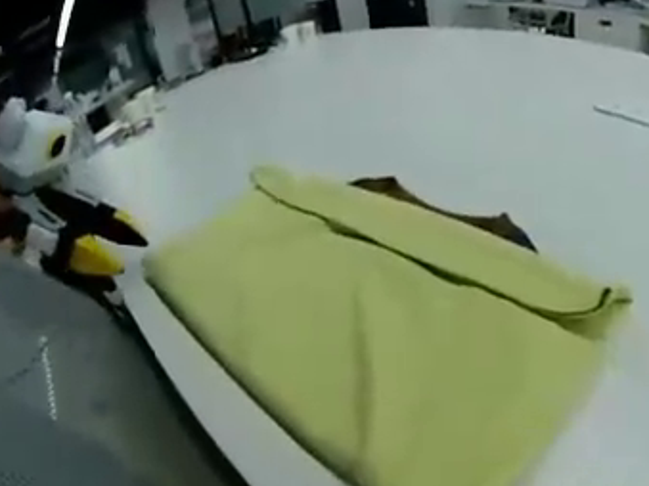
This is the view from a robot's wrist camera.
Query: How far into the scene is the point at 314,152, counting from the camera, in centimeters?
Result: 48.9
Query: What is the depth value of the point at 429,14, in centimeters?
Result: 251.5
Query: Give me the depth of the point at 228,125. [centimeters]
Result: 72.4
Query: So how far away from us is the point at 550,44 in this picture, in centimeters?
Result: 81.1
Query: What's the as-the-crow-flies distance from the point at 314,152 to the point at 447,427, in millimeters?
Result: 389
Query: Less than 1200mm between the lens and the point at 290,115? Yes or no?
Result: yes
